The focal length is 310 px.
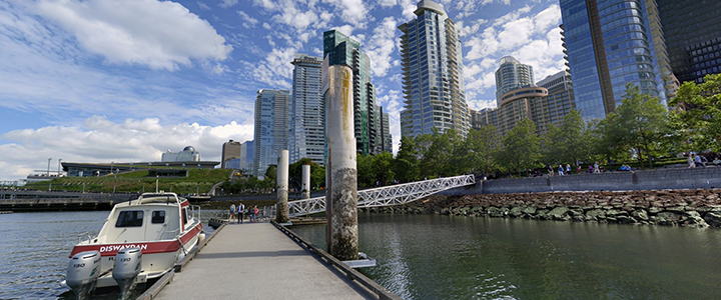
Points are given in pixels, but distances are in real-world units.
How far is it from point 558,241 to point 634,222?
12.3 m

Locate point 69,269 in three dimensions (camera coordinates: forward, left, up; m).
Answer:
(9.52, 8.97, -3.69)

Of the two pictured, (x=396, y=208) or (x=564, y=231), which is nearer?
(x=564, y=231)

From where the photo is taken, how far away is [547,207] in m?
35.5

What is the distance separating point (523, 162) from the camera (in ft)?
177

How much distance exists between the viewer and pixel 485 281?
40.4ft

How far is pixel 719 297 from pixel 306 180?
40157mm

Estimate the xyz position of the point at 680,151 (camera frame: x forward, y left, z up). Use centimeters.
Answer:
(3703, -3836, -18)

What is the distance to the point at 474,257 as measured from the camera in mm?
16500

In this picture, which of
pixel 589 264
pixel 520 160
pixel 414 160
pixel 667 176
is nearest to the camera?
pixel 589 264

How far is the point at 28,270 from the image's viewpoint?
52.2 ft

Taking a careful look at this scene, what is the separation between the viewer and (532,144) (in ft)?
172

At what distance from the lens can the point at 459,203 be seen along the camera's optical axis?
4803 centimetres

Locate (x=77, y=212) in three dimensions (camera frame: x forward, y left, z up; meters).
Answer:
(74.19, 67.95, -15.03)

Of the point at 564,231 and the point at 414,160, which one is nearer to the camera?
the point at 564,231

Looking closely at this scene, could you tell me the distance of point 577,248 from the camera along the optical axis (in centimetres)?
1764

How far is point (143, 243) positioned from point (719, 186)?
139ft

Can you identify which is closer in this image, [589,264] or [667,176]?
[589,264]

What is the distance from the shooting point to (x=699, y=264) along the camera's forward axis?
13148 mm

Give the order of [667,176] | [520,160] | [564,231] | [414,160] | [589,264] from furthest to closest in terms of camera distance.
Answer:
[414,160]
[520,160]
[667,176]
[564,231]
[589,264]

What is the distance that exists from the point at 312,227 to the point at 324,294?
87.0 feet

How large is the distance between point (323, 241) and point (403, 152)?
45640 mm

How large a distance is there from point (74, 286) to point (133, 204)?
5.60 meters
